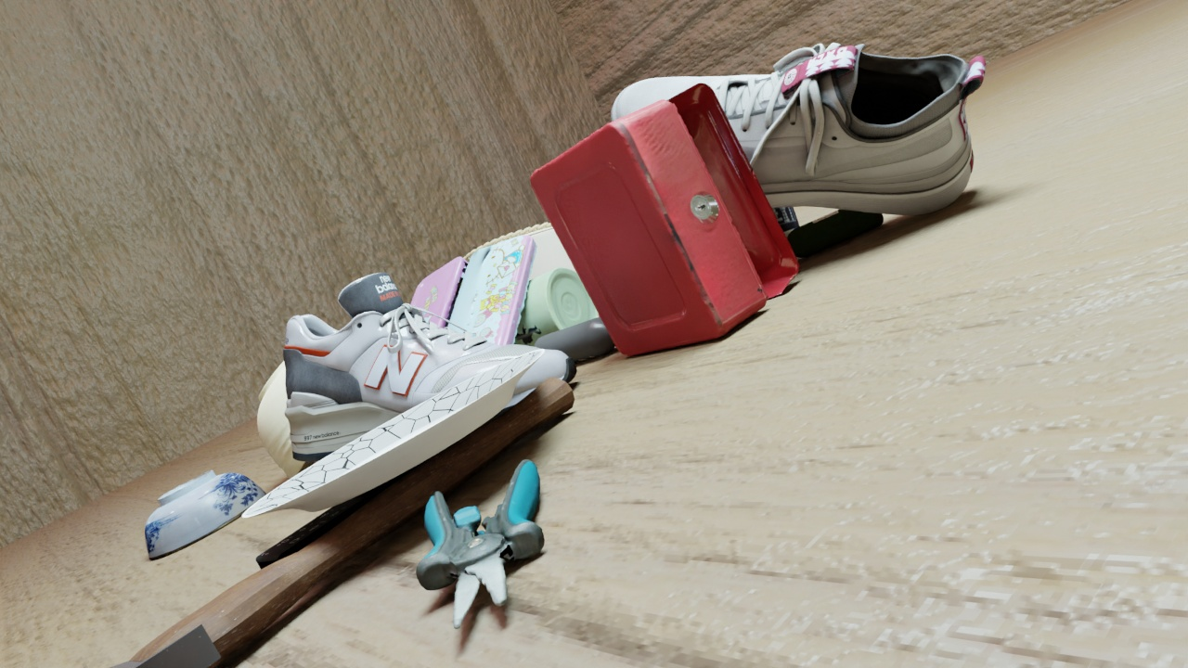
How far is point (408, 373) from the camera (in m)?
0.591
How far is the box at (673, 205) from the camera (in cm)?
59.1
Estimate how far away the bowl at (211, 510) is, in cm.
79.7
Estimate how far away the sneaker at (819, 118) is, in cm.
59.5
